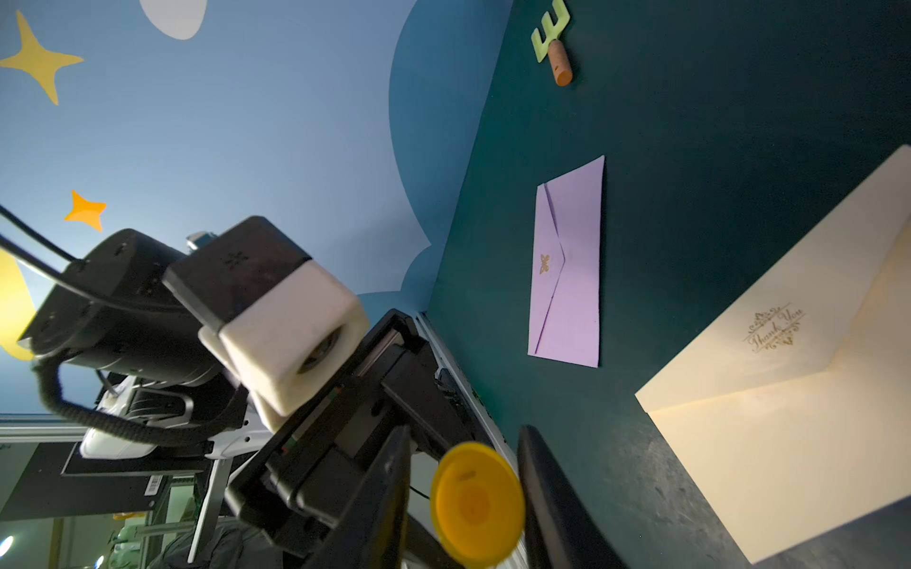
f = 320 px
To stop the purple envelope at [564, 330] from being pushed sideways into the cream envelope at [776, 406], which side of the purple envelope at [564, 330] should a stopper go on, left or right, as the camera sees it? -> Right
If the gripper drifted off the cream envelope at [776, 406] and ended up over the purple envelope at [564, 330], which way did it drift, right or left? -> Left
